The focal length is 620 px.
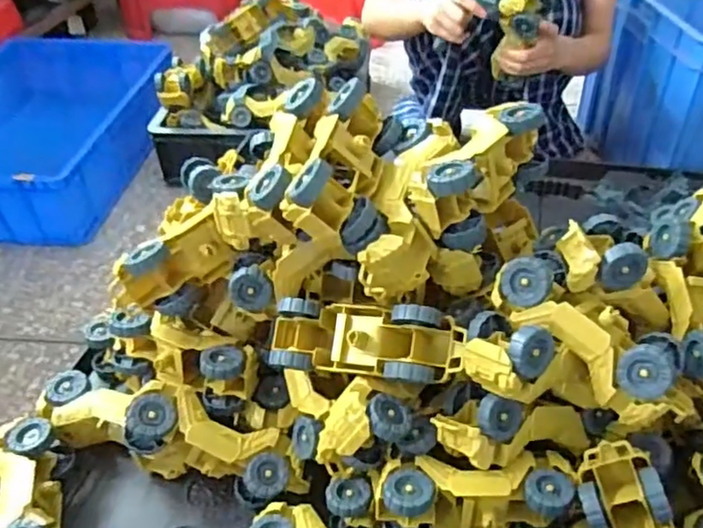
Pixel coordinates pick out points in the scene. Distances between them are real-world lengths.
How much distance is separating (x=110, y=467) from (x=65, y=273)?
0.548m

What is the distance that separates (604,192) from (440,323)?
574 millimetres

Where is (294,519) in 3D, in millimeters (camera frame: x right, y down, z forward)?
(-47, 218, 512)

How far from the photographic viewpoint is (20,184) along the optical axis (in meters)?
1.100

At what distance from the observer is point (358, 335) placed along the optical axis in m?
0.508

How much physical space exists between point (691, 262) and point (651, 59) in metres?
0.689

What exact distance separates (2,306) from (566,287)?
91.2 cm

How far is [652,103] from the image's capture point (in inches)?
43.62

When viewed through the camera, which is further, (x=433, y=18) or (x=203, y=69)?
(x=203, y=69)

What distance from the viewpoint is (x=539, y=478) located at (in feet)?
1.542

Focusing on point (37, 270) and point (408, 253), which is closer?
point (408, 253)

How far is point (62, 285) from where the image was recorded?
1.075 metres

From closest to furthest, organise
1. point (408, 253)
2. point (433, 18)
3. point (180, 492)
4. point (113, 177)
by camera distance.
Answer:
point (408, 253) < point (180, 492) < point (433, 18) < point (113, 177)

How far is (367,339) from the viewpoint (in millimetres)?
515

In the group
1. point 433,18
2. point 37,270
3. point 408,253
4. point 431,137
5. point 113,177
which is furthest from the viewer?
point 113,177

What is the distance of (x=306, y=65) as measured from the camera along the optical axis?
1286mm

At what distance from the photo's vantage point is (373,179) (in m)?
0.533

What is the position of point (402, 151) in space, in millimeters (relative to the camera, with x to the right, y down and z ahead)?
(48, -96, 556)

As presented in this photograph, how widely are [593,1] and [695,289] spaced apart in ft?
2.354

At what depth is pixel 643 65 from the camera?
1.116 meters

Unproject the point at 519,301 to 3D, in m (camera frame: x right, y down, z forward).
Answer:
(0.134, 0.031, 0.476)

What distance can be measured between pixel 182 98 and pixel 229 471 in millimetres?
868

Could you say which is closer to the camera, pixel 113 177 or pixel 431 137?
pixel 431 137
